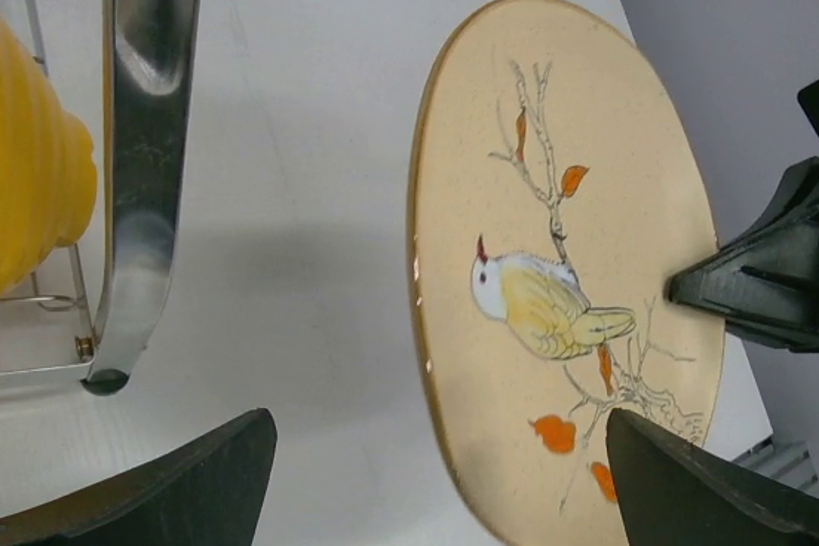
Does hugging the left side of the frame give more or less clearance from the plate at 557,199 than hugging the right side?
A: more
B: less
A
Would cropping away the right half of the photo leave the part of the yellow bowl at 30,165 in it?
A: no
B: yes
B
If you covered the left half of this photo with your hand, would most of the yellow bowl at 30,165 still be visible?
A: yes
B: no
B
